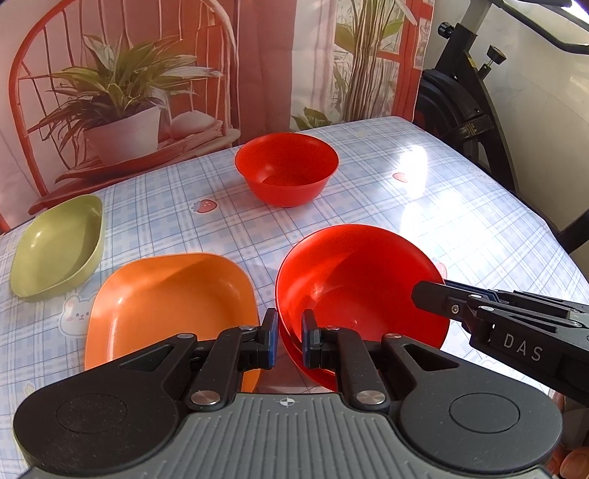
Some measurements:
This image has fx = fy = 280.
Is the camera more than 40 cm away from the spot at pixel (172, 331)? Write 1 for yes and 0 for no. Answer: 0
Is the spot at pixel (157, 302) nearer to the camera than the spot at pixel (266, 37), or the other way round? Answer: the spot at pixel (157, 302)
Tell me: the spot at pixel (52, 293) or the spot at pixel (272, 18), which is nearer the camera? Answer: the spot at pixel (52, 293)
depth from camera for the spot at pixel (243, 266)
I need it in cm. Answer: 27.0 cm
What's the distance from my viewpoint to the spot at pixel (193, 90)? I need it in cm. Answer: 42.2 cm
For the log: distance between the spot at pixel (52, 293) and the spot at pixel (266, 37)? I need it in cm. Answer: 50.8 cm
